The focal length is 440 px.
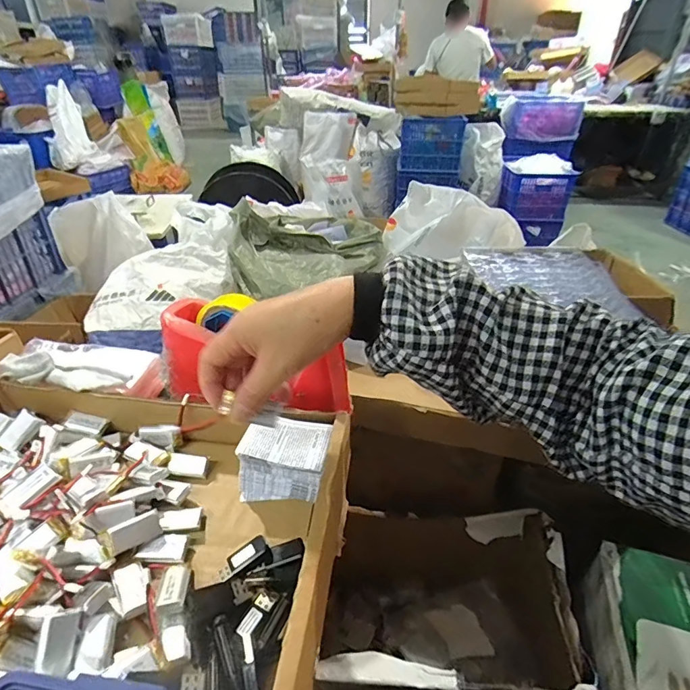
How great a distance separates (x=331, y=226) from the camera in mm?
1624

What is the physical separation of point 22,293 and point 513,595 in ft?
5.193

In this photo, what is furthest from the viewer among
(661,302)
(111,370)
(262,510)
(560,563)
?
(661,302)

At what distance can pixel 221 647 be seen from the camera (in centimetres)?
26.8

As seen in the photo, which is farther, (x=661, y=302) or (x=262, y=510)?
(x=661, y=302)

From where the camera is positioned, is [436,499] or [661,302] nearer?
[436,499]

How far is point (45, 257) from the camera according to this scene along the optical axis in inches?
58.62

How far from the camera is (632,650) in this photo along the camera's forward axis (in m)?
0.629

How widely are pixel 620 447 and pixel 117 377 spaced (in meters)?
0.440

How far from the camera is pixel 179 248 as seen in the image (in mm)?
1251

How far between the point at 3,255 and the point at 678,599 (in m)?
1.808

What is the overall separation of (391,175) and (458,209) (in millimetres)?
1556

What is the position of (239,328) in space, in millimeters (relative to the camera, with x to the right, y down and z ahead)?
(-72, -11, 299)

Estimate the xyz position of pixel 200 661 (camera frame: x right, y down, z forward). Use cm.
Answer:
(-9.0, 19.7, 27.3)

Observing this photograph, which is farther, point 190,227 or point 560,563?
point 190,227

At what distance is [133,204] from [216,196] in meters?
0.576

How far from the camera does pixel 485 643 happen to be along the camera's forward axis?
77.2 centimetres

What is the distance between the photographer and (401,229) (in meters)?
1.417

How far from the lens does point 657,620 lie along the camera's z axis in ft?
2.177

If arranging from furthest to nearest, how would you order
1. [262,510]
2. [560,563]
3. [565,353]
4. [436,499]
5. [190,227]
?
[190,227]
[436,499]
[560,563]
[262,510]
[565,353]

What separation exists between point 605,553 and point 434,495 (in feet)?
0.970

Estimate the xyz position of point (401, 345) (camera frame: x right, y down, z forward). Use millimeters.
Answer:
(35, 0, 274)

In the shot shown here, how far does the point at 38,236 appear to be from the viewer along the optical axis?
1465 millimetres
